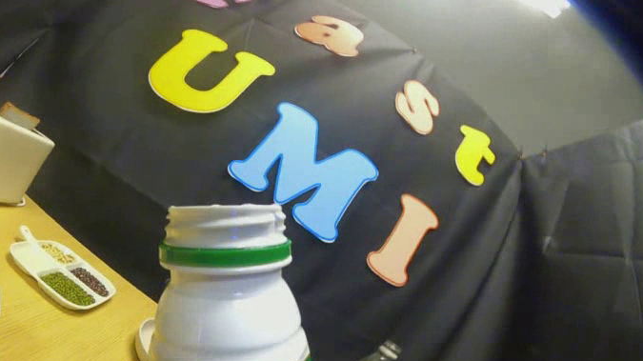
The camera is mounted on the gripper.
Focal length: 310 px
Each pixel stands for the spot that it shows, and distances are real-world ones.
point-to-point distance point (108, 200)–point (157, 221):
16.4cm.
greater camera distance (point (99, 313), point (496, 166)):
Point (496, 166).
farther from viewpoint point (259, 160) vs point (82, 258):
Point (259, 160).
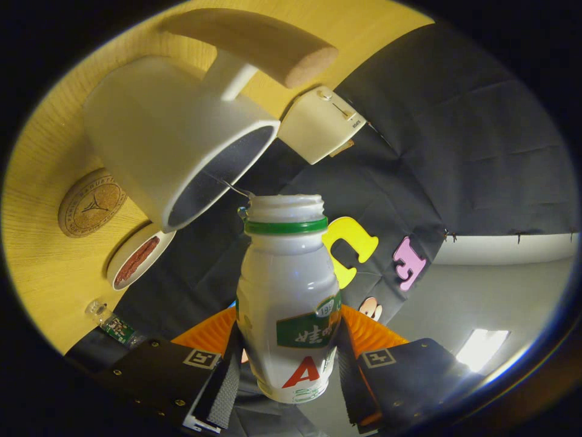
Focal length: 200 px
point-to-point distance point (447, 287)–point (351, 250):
152.8cm.
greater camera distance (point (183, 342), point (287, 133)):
Point (287, 133).
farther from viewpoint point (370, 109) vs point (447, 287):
Point (447, 287).
